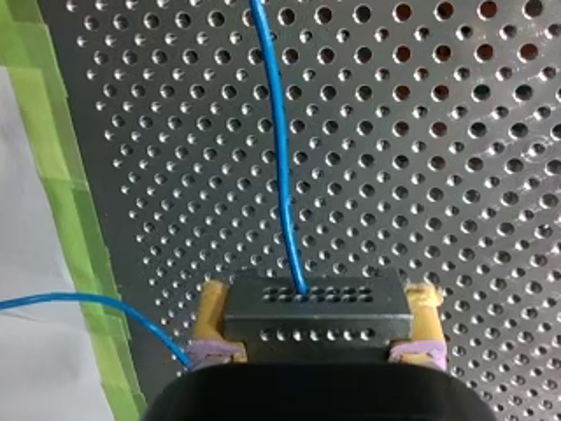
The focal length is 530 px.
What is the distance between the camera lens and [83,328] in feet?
1.565

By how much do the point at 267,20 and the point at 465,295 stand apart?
0.671 ft

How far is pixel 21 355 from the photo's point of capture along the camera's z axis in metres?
0.539

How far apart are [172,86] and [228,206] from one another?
8.3 centimetres

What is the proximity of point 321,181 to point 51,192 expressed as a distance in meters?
0.209

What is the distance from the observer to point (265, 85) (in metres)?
0.303

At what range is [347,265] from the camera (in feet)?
1.144

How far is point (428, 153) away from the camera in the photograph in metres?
0.292

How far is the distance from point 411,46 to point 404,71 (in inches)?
0.50

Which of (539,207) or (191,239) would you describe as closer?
(539,207)

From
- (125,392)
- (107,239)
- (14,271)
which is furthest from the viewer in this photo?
(125,392)

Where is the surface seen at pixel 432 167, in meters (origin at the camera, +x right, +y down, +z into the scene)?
(0.086, -0.024, 0.296)

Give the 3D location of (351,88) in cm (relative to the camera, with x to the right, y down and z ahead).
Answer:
(3.9, -6.6, 28.8)

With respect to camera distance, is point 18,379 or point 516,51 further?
point 18,379

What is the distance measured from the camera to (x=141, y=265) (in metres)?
0.411

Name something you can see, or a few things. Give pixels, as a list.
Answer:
- thin blue cable [281, 156]

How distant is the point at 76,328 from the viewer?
48.1cm

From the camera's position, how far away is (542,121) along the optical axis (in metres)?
0.264
